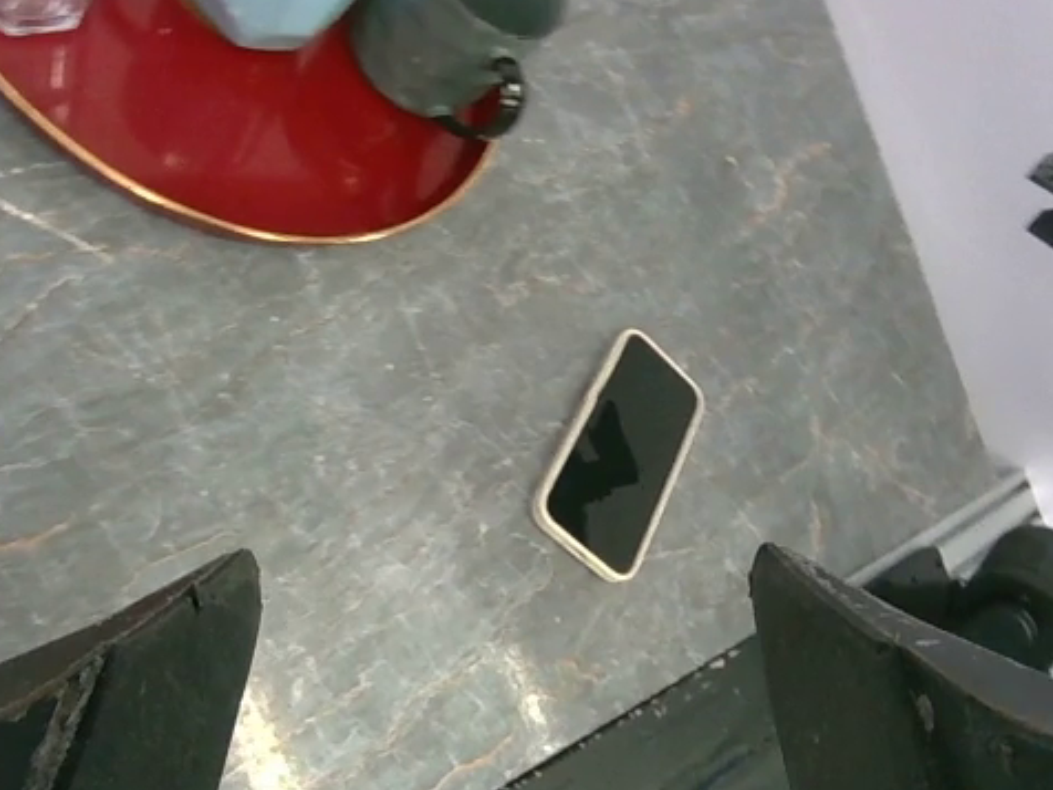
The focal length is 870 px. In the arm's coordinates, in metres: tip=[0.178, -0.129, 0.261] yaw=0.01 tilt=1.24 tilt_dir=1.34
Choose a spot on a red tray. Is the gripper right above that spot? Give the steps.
Red tray: at (262, 144)
Where the gripper would land: (158, 651)
Gap right in the picture ~ 0.021 m
Gap up in the picture ~ 0.245 m
Picture right, in the arm's axes = (cos(yaw), sin(yaw)) = (cos(0.01), sin(0.01)) = (1.000, 0.010)
Picture up, in the arm's axes = (-sin(yaw), cos(yaw)) = (-0.010, 1.000)
Move = gap right * picture right + gap up * picture up = 0.021 * (1.000, 0.010) + 0.245 * (-0.010, 1.000) = (0.019, 0.245) m
Goal = tip + move = (0.178, -0.129) + (0.019, 0.245) = (0.197, 0.116) m
Length of the move = sqrt(0.019**2 + 0.245**2) = 0.246 m
Lined up (within 0.02 m)? 0.246 >= 0.02, so no
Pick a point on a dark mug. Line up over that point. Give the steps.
Dark mug: at (459, 12)
Where the gripper would land: (158, 651)
Gap right in the picture ~ 0.085 m
Gap up in the picture ~ 0.294 m
Picture right, in the arm's axes = (cos(yaw), sin(yaw)) = (cos(0.01), sin(0.01)) = (1.000, 0.010)
Picture up, in the arm's axes = (-sin(yaw), cos(yaw)) = (-0.010, 1.000)
Move = gap right * picture right + gap up * picture up = 0.085 * (1.000, 0.010) + 0.294 * (-0.010, 1.000) = (0.082, 0.295) m
Goal = tip + move = (0.178, -0.129) + (0.082, 0.295) = (0.260, 0.166) m
Length of the move = sqrt(0.082**2 + 0.295**2) = 0.306 m
Lined up to begin with (within 0.02 m)? 0.306 >= 0.02, so no
